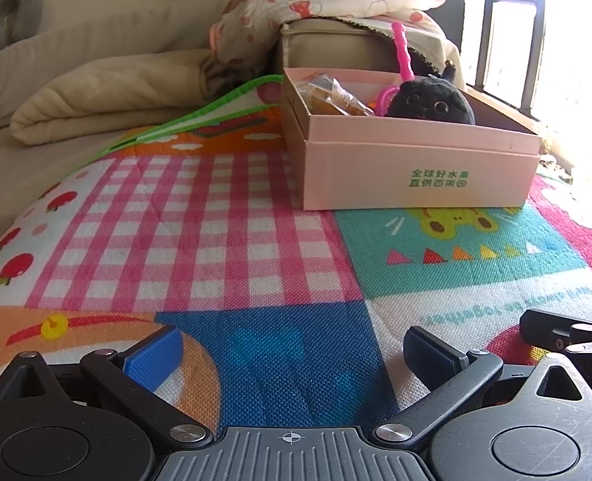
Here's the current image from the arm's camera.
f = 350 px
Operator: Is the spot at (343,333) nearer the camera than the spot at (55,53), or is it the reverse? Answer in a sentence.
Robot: The spot at (343,333) is in front.
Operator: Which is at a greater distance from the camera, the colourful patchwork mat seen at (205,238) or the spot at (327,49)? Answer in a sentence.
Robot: That would be the spot at (327,49).
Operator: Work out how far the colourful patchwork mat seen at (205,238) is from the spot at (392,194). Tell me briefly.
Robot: approx 132 millimetres
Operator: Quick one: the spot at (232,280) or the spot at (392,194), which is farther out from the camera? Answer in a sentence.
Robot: I'd go with the spot at (392,194).
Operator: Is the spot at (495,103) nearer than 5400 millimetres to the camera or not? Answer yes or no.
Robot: Yes.
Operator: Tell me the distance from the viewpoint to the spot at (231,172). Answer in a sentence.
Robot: I'd say 295 millimetres.
